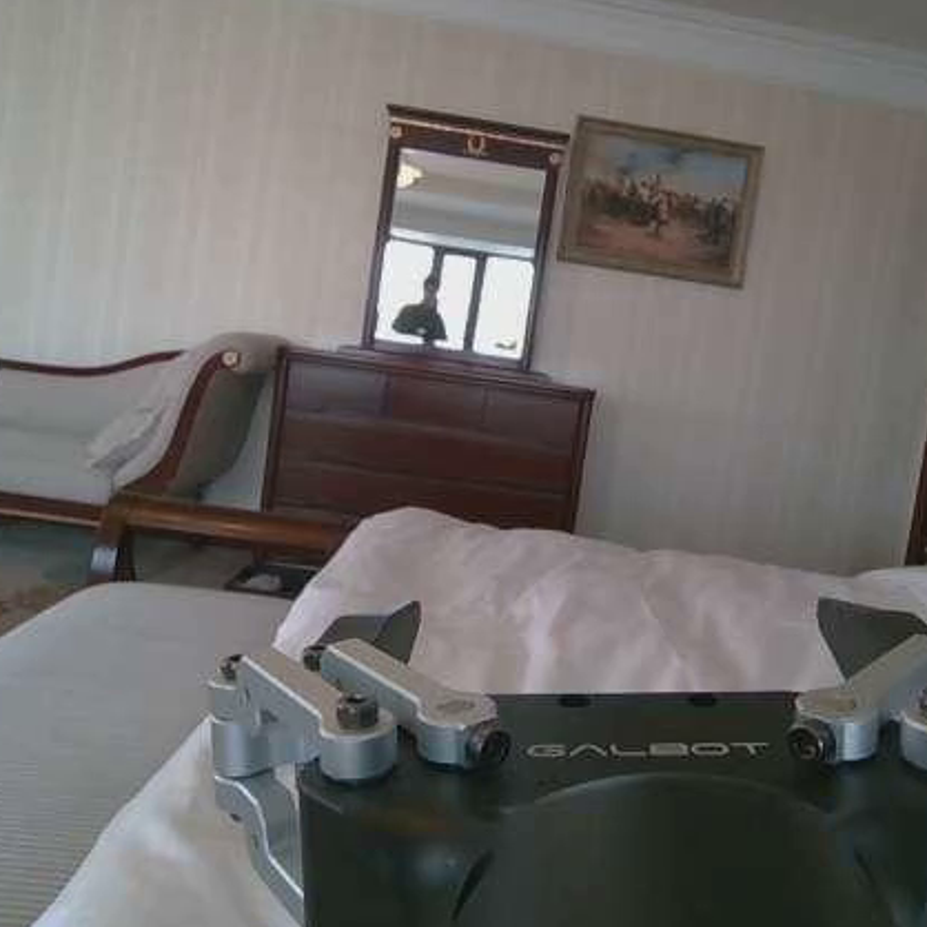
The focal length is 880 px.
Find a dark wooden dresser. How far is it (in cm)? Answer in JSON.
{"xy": [375, 433], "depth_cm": 320.2}
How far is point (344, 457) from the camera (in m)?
3.19
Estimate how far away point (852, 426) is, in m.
3.90
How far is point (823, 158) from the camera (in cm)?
379.5
